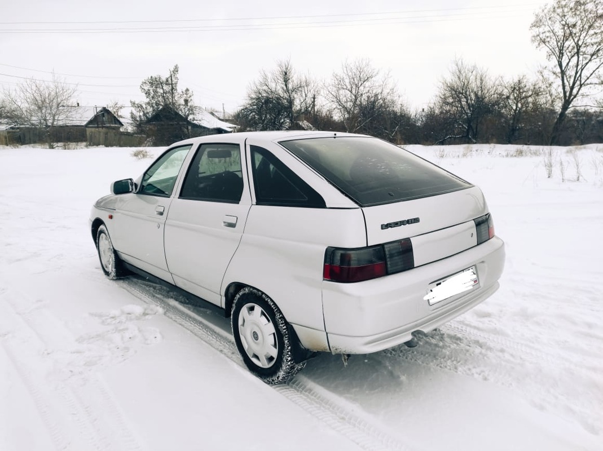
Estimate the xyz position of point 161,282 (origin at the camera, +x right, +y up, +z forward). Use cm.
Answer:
(-135, -55, 394)

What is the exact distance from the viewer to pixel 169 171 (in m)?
3.87

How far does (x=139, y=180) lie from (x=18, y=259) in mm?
3005

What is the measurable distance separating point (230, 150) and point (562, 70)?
3260 cm

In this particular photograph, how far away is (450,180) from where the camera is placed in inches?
121

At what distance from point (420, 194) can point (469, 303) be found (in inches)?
32.0

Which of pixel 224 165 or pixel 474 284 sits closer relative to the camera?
pixel 474 284

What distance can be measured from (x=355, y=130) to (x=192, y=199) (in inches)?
955

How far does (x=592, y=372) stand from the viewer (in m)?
2.70

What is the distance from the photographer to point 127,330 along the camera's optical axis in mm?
3574

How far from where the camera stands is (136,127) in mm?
36094

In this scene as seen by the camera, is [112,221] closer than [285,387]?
No

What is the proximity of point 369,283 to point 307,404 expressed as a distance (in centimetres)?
96

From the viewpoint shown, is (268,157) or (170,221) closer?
(268,157)

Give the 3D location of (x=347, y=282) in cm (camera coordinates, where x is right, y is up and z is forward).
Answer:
(25, -31, 222)

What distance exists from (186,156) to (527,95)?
104ft

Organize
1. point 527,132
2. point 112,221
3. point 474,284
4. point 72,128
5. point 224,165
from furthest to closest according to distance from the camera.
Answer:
1. point 72,128
2. point 527,132
3. point 112,221
4. point 224,165
5. point 474,284

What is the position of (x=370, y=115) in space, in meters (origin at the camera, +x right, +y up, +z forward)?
(4.99, 7.95, 29.56)

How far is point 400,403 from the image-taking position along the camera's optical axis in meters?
2.57

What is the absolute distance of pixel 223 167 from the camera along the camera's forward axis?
3.32 m

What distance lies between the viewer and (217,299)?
3.13 m

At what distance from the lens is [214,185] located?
10.7 ft

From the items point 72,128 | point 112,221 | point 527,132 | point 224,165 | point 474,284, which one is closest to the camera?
point 474,284
